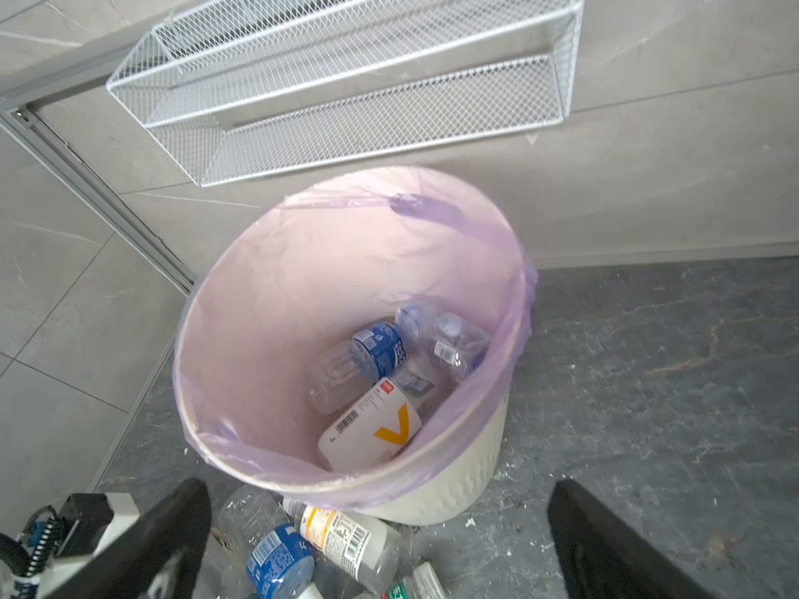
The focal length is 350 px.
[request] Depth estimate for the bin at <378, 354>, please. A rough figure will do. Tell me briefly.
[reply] Estimated at 43 centimeters.
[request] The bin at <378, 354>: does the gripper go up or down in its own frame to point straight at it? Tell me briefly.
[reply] Go down.
